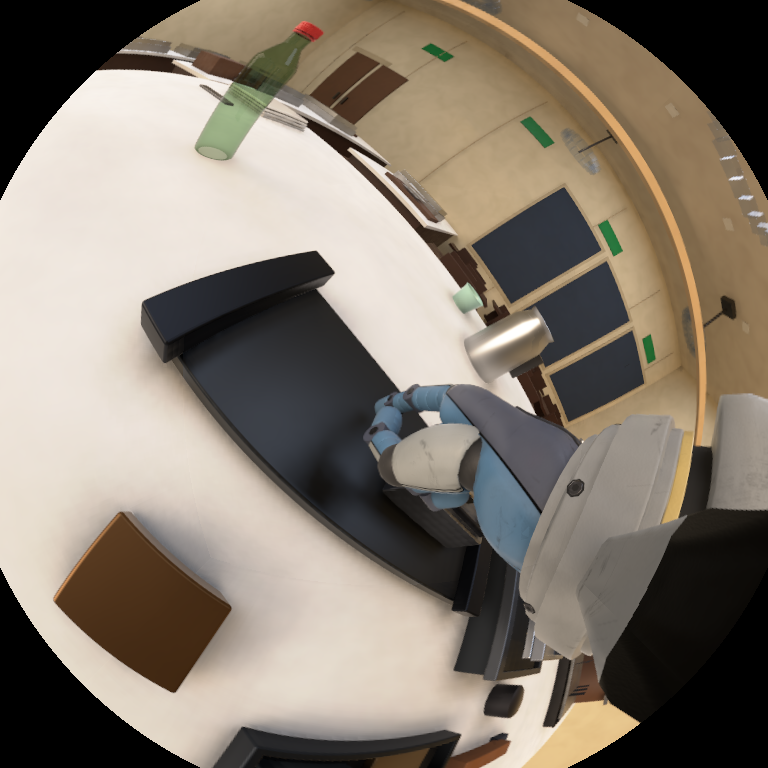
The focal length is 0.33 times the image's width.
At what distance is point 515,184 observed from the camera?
9.185 feet

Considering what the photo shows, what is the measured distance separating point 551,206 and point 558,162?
854mm

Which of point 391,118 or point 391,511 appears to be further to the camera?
point 391,118

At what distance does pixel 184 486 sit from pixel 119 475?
0.04m

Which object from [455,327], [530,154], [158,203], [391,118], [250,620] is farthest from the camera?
[391,118]

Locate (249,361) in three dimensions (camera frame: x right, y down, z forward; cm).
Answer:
(-8.0, -1.3, 13.7)

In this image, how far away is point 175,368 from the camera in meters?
0.11

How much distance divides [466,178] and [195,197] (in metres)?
4.49

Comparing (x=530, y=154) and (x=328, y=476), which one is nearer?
(x=328, y=476)

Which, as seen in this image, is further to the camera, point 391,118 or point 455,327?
point 391,118

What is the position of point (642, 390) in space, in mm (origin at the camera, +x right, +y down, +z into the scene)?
(5417, 136, 3419)

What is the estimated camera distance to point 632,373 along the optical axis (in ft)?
11.15

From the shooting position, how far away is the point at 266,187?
0.811 ft

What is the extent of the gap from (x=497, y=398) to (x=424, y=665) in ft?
0.77

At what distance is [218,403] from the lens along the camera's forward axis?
113mm

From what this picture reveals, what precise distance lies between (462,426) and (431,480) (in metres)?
0.02

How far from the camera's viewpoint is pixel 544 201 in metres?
2.75

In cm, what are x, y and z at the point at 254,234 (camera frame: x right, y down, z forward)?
(-12.7, -14.7, 20.0)

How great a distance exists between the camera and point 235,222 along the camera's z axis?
7.33 inches

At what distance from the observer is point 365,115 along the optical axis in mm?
2772

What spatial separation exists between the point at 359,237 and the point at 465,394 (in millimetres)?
374

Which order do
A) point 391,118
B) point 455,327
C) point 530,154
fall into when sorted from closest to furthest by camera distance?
point 455,327 → point 530,154 → point 391,118

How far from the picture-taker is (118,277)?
0.296 feet
